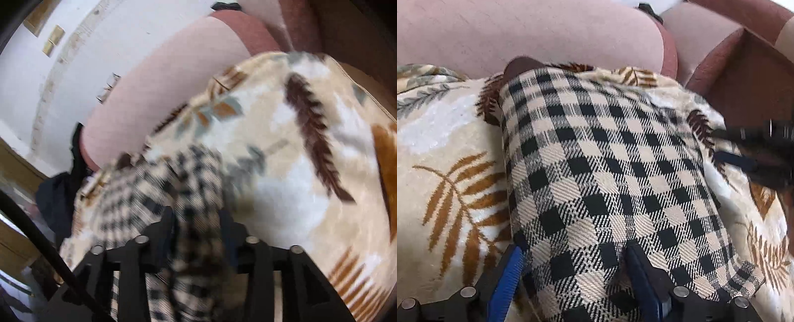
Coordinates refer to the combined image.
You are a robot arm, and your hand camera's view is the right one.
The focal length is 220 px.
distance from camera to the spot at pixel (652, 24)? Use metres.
0.497 metres.

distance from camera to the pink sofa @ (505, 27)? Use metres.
0.314 metres.

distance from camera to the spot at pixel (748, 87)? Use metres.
0.548 metres.

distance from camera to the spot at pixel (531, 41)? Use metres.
0.350 metres.

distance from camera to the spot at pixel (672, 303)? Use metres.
0.066 metres.

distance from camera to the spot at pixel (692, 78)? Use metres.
0.590 metres.

